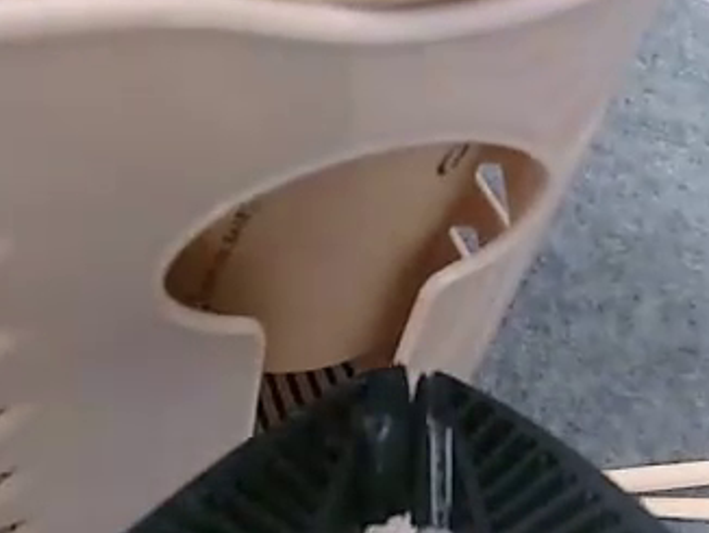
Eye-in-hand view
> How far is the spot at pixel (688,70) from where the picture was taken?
37.1 cm
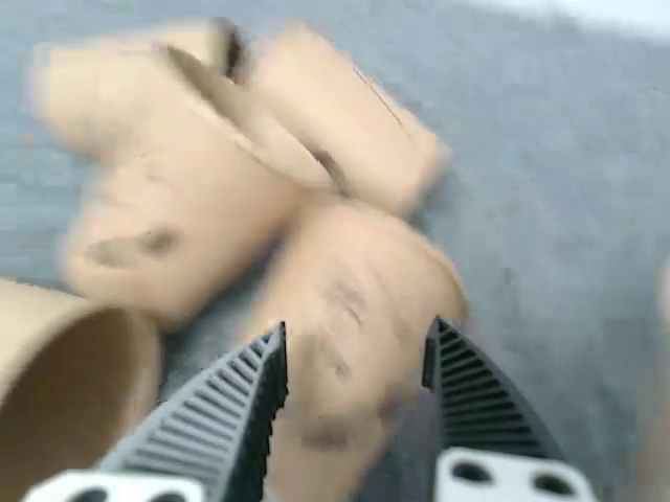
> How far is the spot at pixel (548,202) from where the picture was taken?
24.1 cm
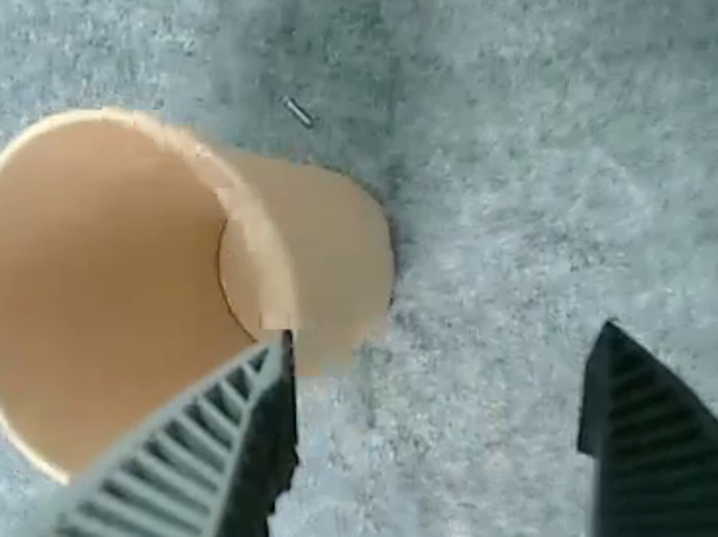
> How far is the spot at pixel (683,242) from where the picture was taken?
18.7 cm
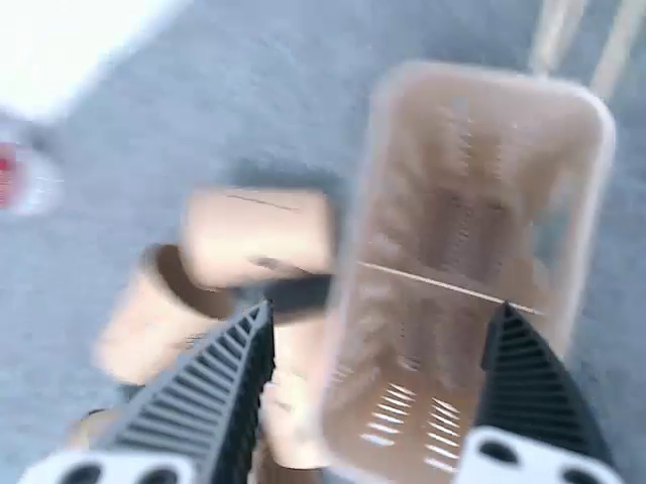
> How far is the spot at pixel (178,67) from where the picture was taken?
35.8 cm
